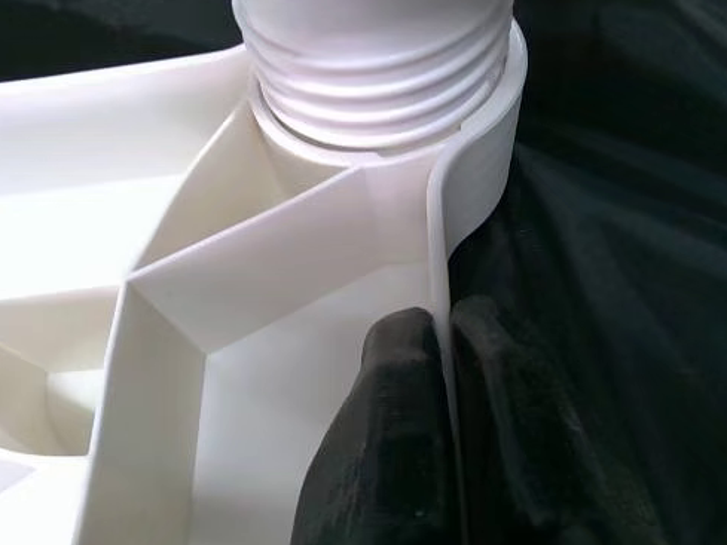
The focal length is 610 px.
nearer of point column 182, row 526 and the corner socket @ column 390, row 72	The corner socket @ column 390, row 72.
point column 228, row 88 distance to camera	15 centimetres.
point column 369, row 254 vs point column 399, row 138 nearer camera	Point column 399, row 138.
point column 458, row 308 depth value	10 centimetres.
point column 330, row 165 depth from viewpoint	12 centimetres.
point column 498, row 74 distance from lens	11 centimetres.
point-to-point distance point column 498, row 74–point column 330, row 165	4 centimetres.
